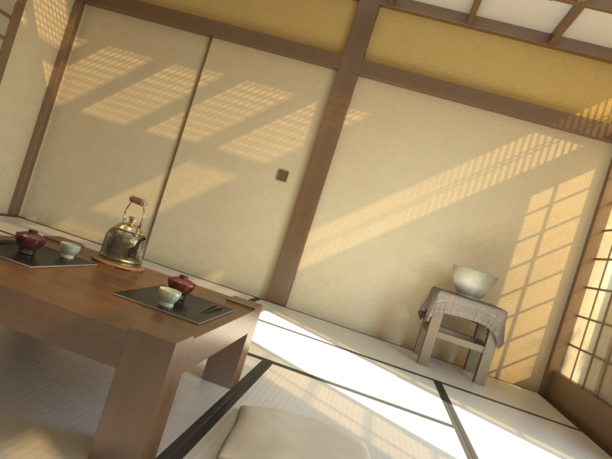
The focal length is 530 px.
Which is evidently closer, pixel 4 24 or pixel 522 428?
pixel 522 428

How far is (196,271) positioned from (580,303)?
11.2ft

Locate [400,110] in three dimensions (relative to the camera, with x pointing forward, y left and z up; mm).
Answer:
(4826, -857, 1086)

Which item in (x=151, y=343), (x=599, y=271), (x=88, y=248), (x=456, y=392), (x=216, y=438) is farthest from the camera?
(x=599, y=271)

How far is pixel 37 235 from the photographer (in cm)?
184

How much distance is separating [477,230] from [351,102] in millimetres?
1627

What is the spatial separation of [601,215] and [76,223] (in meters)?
4.83

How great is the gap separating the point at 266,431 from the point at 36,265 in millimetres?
905

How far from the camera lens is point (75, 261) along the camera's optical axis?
6.47ft

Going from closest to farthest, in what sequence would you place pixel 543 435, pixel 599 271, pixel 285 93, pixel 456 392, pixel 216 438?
pixel 216 438 → pixel 543 435 → pixel 456 392 → pixel 599 271 → pixel 285 93

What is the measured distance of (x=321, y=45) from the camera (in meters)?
4.95

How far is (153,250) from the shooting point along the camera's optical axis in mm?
5086

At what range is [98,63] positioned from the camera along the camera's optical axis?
527cm

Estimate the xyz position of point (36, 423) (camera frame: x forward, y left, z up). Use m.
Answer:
(1.43, 0.73, -0.52)

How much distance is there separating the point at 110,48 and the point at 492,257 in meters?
4.18

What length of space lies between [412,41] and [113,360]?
170 inches

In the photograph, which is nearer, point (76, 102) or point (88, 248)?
point (88, 248)

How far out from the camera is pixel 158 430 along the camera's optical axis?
1387 mm

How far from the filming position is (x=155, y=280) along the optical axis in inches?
84.1

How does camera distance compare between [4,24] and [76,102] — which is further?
[76,102]

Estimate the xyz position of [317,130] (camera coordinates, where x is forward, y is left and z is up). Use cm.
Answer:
(492, -10, 92)

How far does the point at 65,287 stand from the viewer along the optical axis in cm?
157

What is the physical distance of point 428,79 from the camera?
4.73 m
